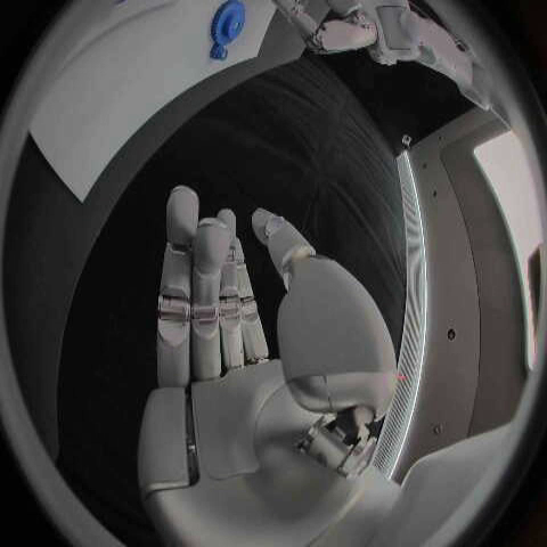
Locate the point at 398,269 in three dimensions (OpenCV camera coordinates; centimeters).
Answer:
(127.5, -2.4, 119.0)

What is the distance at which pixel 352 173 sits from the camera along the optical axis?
3.362 feet

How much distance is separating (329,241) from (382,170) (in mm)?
1452

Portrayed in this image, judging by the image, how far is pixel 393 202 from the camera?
138.7 centimetres

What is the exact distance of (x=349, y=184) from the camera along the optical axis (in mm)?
975

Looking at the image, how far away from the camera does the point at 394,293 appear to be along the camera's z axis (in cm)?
109.7

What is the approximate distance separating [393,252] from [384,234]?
8.19 inches

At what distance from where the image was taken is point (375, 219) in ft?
3.56

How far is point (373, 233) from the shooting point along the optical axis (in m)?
1.03

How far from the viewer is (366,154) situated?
123.8cm

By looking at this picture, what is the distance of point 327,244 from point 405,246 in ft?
4.68

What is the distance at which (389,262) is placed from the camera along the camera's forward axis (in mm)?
1104

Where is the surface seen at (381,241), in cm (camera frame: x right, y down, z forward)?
(94.9, -21.3, 107.9)

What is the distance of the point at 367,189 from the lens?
3.612 ft

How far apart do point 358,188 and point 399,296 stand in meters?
0.90

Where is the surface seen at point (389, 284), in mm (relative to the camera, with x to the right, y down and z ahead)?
(1018, 80, 1059)

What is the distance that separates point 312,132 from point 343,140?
16.27 inches
